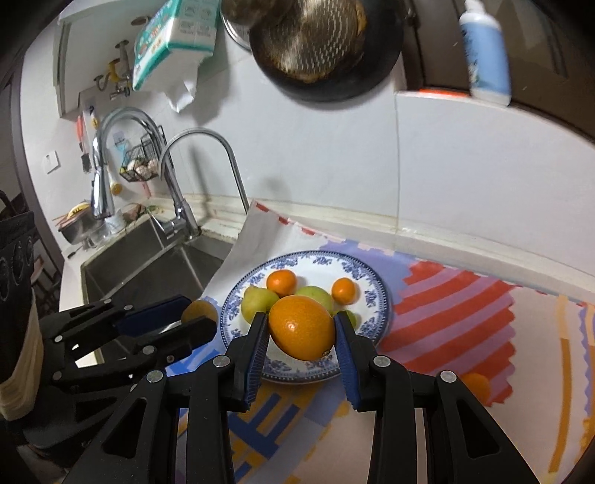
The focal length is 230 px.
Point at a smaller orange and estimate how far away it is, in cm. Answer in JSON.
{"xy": [344, 291], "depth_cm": 27.8}
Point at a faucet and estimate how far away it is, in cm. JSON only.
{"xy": [129, 113], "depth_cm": 30.1}
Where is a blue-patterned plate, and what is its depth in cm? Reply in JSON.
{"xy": [315, 267], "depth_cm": 35.2}
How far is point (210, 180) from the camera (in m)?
0.551
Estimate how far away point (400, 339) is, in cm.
23.3
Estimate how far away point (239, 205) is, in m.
0.524
